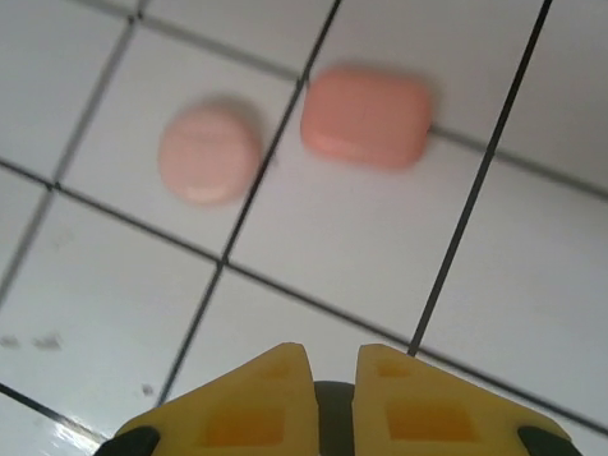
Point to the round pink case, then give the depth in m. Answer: (211, 150), 0.237 m
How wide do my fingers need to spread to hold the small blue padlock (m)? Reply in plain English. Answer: There isn't a small blue padlock in this view.
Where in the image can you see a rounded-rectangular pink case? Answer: (365, 118)
